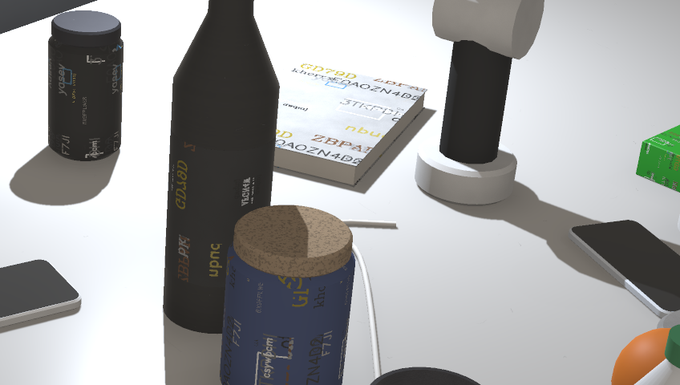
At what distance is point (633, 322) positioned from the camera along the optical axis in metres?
1.121

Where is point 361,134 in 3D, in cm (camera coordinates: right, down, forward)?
(2.0, -5.6, 135.3)

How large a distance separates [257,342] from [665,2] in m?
1.145

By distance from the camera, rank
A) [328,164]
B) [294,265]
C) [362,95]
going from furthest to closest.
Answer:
[362,95] → [328,164] → [294,265]

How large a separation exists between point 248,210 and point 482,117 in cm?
32.6

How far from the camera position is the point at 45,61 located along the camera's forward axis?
1.505 meters

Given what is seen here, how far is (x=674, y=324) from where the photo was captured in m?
1.054

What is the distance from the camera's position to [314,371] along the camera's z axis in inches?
37.32

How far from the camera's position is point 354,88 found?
1458 millimetres

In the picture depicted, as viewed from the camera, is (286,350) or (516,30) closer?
(286,350)

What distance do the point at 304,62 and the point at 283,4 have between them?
254 mm

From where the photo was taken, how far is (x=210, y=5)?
0.968m

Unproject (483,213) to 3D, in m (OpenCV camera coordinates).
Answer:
(0.129, 0.019, 1.272)

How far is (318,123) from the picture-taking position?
1368 millimetres

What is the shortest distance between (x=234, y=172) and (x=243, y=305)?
0.108m

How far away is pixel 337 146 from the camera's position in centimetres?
132.3

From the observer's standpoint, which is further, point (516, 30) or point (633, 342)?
point (516, 30)
